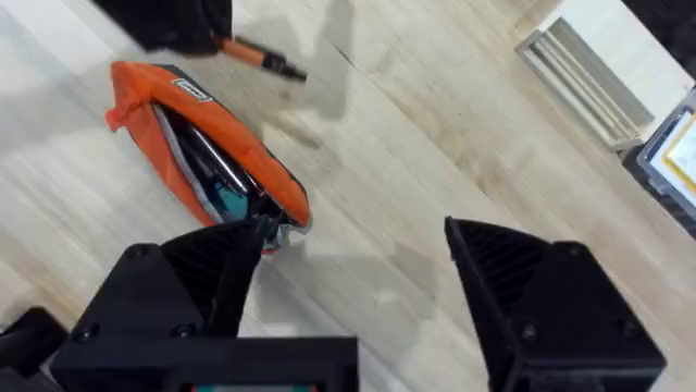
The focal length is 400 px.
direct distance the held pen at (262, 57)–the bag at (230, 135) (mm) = 100
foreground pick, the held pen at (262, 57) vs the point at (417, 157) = held pen at (262, 57)
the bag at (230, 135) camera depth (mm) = 355
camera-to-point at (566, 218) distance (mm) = 490
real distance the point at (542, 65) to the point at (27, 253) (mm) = 609
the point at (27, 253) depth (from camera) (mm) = 395
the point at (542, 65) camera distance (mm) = 497
